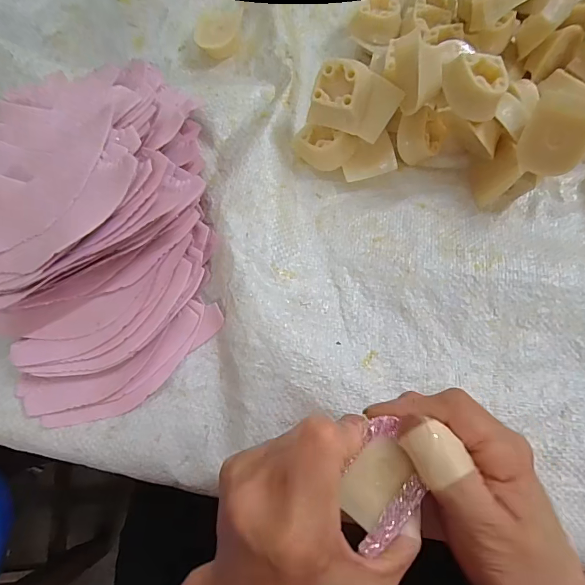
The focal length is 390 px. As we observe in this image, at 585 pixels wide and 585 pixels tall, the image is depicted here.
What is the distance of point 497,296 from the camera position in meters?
0.27

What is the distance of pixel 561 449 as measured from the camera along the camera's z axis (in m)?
0.24

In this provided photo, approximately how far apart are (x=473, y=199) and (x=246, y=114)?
0.616 ft

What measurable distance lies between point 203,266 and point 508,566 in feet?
0.74

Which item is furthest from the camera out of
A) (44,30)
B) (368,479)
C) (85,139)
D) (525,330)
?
(44,30)

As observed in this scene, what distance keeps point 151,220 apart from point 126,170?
1.16 inches

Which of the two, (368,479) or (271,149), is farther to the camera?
(271,149)

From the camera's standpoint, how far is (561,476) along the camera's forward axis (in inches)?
9.21

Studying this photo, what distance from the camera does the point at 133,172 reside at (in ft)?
0.72

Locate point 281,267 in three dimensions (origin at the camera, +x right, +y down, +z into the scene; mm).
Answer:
(-7, -17, 270)

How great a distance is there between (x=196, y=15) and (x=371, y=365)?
13.55 inches

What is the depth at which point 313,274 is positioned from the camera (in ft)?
0.91

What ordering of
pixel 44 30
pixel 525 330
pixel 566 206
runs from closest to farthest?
pixel 525 330 → pixel 566 206 → pixel 44 30

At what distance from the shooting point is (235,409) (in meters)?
0.25

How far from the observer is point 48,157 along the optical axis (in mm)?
235

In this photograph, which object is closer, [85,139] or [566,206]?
[85,139]

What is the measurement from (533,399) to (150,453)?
9.52 inches

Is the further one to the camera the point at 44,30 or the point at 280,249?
the point at 44,30

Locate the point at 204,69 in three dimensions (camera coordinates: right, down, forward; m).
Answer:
(-0.076, -0.193, 0.343)

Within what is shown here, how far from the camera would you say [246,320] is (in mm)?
252

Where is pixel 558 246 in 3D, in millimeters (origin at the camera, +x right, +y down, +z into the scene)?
(190, -33, 281)

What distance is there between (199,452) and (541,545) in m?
0.18

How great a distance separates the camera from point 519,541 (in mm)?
158
